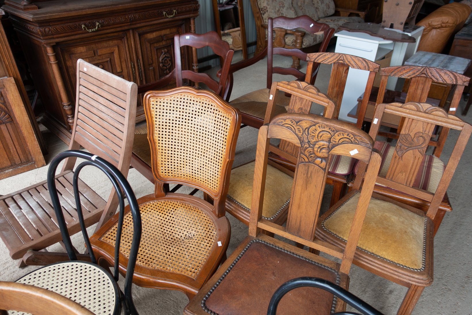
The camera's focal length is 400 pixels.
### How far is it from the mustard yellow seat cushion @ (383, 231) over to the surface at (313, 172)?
1.4 feet

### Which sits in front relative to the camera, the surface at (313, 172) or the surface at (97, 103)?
The surface at (313, 172)

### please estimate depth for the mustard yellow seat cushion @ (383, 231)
4.9 feet

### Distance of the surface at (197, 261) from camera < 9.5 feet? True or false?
True

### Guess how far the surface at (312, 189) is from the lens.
4.4 feet

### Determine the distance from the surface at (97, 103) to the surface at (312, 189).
3.1 feet

